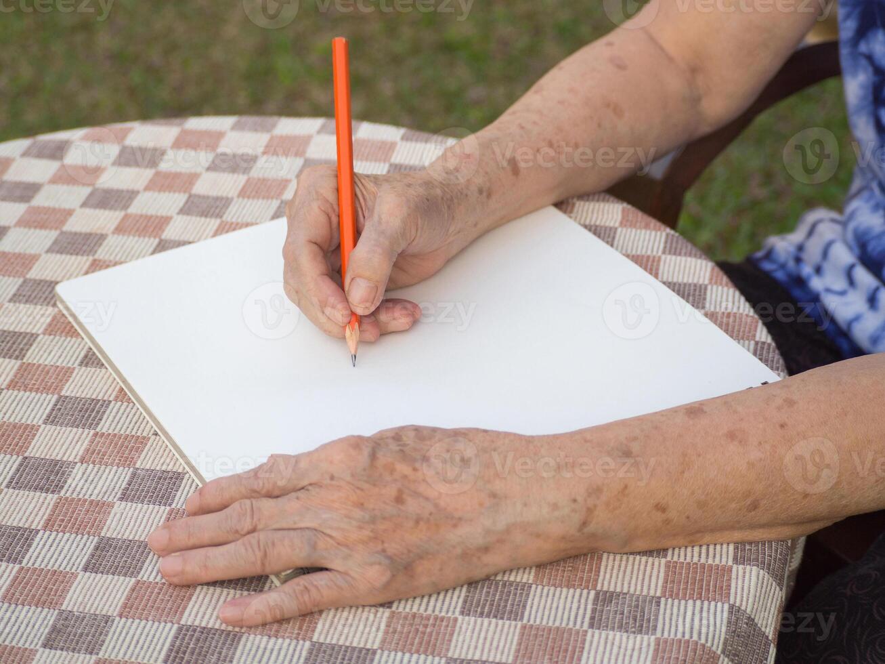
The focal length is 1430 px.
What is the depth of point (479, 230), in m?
0.74
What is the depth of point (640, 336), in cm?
67.7
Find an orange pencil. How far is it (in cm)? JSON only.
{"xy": [345, 175], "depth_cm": 67.9}
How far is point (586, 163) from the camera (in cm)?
78.0
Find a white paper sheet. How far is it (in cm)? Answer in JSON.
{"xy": [440, 372], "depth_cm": 65.7}
